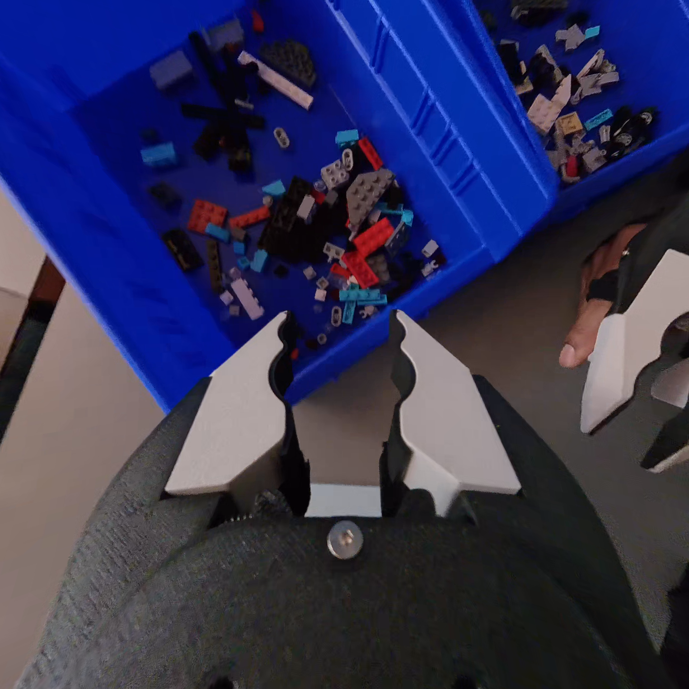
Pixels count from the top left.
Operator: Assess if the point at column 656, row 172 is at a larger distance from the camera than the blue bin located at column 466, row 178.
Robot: yep
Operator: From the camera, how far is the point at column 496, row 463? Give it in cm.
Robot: 6.7 cm
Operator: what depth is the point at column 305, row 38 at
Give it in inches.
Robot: 8.8 in
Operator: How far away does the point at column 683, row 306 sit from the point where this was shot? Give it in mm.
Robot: 142 mm
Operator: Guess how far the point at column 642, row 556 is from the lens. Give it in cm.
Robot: 25.8 cm
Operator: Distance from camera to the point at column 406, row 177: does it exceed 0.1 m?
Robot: yep
